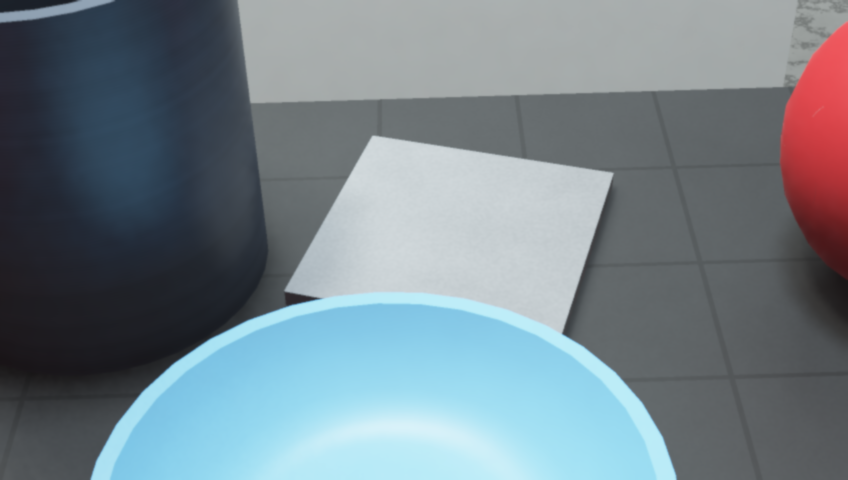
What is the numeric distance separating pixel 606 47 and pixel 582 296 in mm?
424

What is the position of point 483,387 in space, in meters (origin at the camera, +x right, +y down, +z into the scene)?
(0.011, 0.027, 0.245)

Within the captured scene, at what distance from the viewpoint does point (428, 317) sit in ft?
0.814

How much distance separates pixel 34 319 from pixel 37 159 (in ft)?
0.124

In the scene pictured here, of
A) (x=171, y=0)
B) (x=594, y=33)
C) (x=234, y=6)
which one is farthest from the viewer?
(x=594, y=33)

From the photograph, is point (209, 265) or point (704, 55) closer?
point (209, 265)

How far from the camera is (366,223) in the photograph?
29.3 centimetres

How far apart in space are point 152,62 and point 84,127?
1.6cm

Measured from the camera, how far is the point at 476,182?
0.304m

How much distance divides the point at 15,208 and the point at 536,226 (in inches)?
4.29

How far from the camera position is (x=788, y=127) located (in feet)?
0.863

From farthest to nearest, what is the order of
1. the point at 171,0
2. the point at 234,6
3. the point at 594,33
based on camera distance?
the point at 594,33 → the point at 234,6 → the point at 171,0

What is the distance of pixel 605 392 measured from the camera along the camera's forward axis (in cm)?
23.1

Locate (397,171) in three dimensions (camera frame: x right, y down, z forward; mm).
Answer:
(-6, -15, 307)

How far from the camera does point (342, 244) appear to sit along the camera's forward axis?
0.944 ft

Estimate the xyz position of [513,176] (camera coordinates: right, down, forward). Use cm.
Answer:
(2.0, -1.4, 30.5)

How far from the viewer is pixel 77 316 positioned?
0.255m

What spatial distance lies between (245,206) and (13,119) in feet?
0.183

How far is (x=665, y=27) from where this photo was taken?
26.69 inches

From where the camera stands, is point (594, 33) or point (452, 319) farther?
point (594, 33)

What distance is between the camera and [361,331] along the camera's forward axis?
249 mm

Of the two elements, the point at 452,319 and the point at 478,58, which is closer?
the point at 452,319

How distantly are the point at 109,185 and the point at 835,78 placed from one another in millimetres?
133
